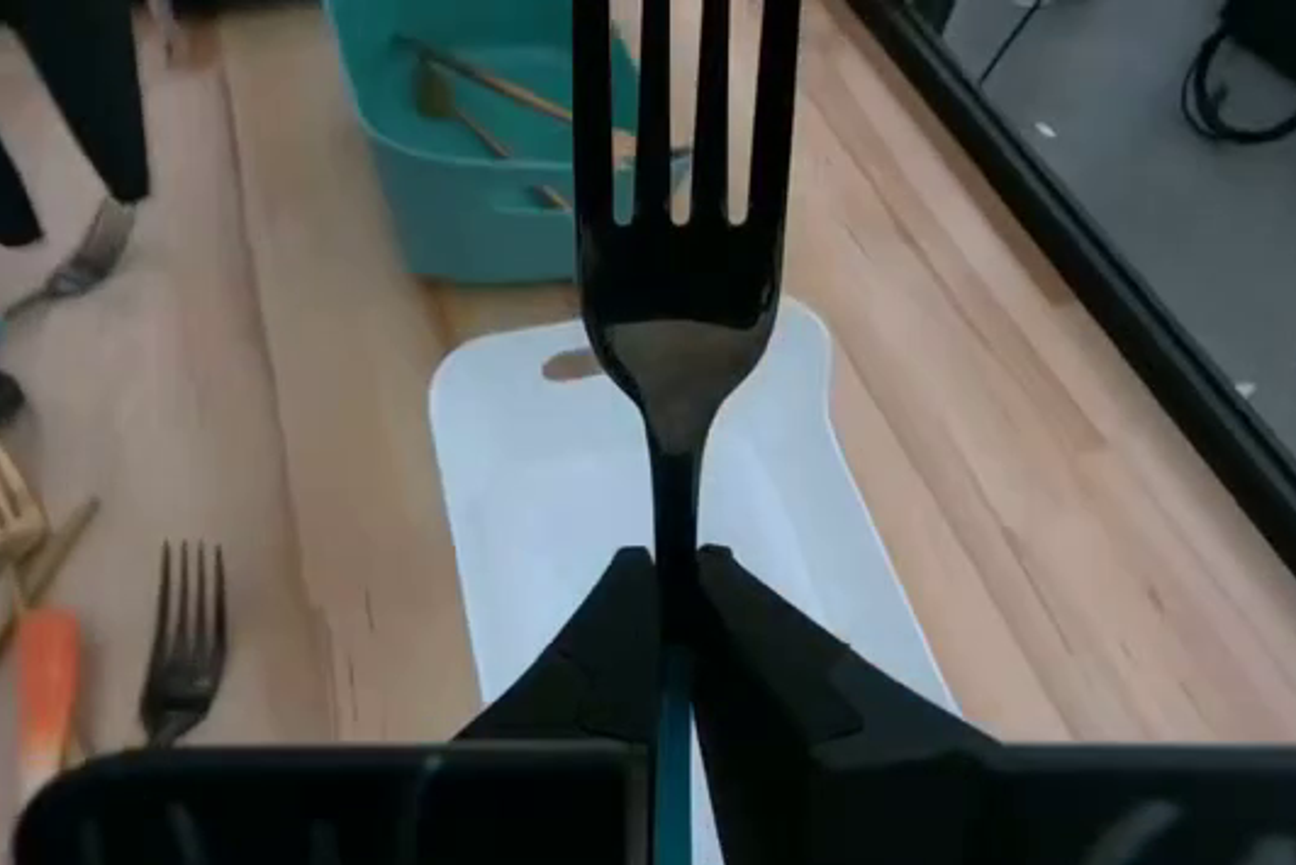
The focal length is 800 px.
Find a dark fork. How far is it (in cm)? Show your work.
Location: (186, 666)
Endpoints: (154, 642), (224, 652)
Size in the image = √((224 − 154)² + (652 − 642)²) = 71 px
Actual size ≈ 2.6 cm
Distance from the camera = focal length × actual size / size in the image = 800 × 2.6 / 71 = 29.3 cm
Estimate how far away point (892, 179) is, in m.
0.44
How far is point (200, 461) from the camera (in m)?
0.33
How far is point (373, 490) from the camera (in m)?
0.32
